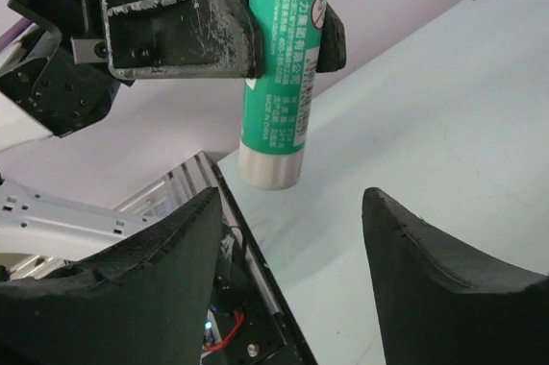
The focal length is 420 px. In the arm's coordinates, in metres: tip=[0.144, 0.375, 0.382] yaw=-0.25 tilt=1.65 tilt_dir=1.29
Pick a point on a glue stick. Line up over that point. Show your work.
Glue stick: at (285, 42)
Where the gripper would land: (290, 197)
Error right in the picture ≈ 0.026 m
Error up in the picture ≈ -0.005 m (as if seen from straight overhead; perspective puts the point's pixel above the landing spot)
Picture right, in the arm's axes = (cos(yaw), sin(yaw)) = (cos(-0.25), sin(-0.25)) = (0.969, -0.247)
Picture up, in the arm's axes = (-sin(yaw), cos(yaw)) = (0.247, 0.969)
Move = error right · picture right + error up · picture up = 0.026 · (0.969, -0.247) + (-0.005) · (0.247, 0.969) = (0.024, -0.011) m
New position = tip + move = (0.144, 0.375) + (0.024, -0.011) = (0.168, 0.364) m
Length of the move = √(0.024² + (-0.011)²) = 0.026 m
Lined up to begin with (within 0.02 m)? 0.026 ≥ 0.02, so no
